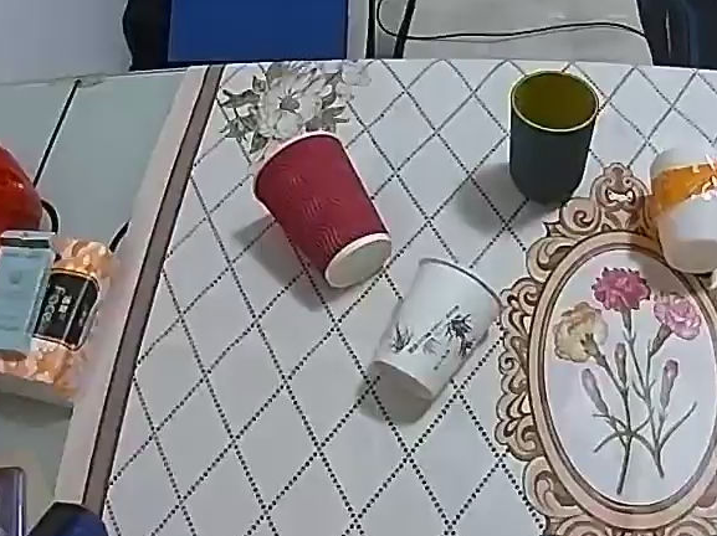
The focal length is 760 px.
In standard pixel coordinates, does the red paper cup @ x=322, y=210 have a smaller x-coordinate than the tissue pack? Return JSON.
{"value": "no"}
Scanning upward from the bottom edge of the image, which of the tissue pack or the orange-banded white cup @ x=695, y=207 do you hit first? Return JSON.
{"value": "the tissue pack"}
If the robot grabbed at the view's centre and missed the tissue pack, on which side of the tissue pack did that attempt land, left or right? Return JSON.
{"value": "right"}
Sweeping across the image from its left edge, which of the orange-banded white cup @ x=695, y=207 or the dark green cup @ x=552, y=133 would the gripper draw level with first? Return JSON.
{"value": "the dark green cup"}
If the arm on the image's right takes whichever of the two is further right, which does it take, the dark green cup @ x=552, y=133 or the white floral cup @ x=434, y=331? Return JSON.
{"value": "the dark green cup"}
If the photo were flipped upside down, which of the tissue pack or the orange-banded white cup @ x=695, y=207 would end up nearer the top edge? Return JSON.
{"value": "the tissue pack"}
